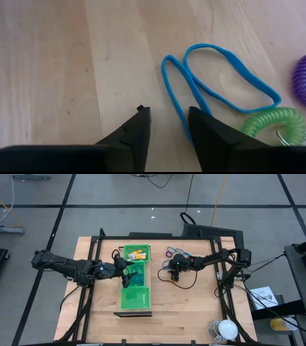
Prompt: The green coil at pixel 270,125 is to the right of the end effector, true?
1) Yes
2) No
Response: 1

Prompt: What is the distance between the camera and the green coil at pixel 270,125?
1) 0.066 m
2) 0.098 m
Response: 2

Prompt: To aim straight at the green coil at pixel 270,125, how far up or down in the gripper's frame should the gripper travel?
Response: 0.002 m down

